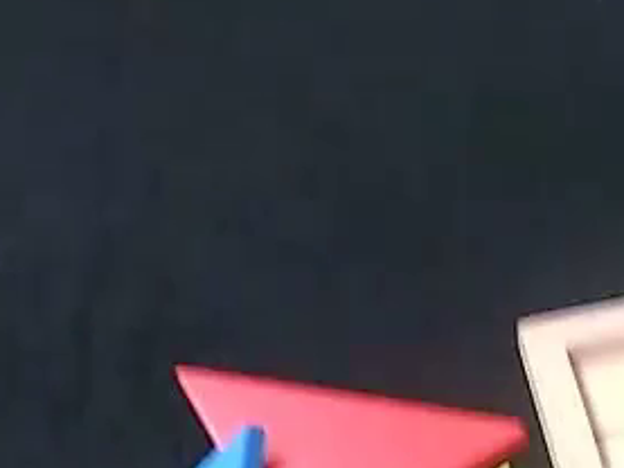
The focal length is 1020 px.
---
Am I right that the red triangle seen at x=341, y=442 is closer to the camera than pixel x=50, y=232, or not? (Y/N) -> Y
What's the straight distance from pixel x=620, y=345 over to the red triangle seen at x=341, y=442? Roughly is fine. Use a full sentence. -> The straight-line distance between pixel x=620, y=345 and the red triangle seen at x=341, y=442 is 8 cm.
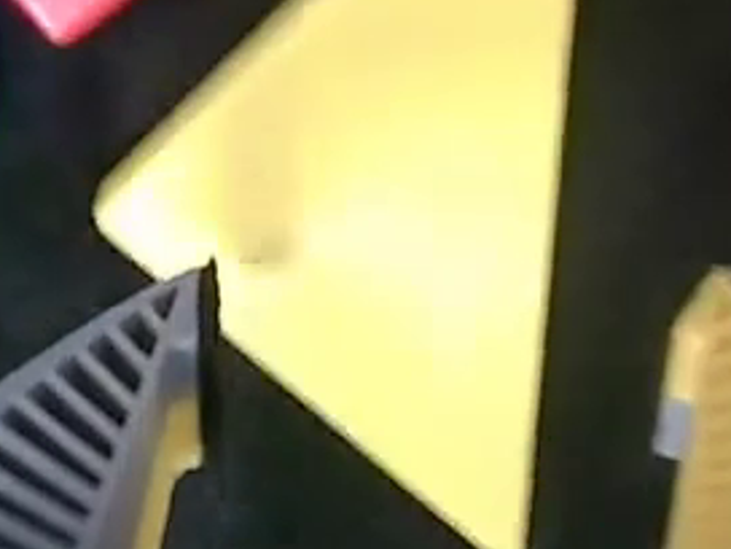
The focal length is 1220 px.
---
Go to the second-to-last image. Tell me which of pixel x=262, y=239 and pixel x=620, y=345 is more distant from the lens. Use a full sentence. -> Between pixel x=262, y=239 and pixel x=620, y=345, the greater distance from the camera belongs to pixel x=262, y=239.
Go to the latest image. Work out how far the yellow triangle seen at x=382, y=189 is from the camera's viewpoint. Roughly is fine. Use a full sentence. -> From where the picture was taken, the yellow triangle seen at x=382, y=189 is about 13 cm away.
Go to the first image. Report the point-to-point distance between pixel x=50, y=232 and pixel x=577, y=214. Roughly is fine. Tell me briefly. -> Going straight from pixel x=50, y=232 to pixel x=577, y=214 covers 16 cm.
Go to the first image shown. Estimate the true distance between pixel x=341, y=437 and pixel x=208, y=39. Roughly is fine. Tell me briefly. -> distance from pixel x=341, y=437 to pixel x=208, y=39 is roughly 17 cm
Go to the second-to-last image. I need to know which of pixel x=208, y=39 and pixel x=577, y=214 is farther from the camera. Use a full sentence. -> Between pixel x=208, y=39 and pixel x=577, y=214, the one lying at greater depth is pixel x=208, y=39.
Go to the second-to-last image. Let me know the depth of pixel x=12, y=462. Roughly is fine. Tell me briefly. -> The range from the camera to pixel x=12, y=462 is 27 cm.
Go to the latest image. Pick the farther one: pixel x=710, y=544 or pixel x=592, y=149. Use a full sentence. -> Of pixel x=710, y=544 and pixel x=592, y=149, the more remote from the camera is pixel x=592, y=149.
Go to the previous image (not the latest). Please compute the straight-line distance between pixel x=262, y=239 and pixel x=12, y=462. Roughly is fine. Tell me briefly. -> The distance from pixel x=262, y=239 to pixel x=12, y=462 is 9 cm.
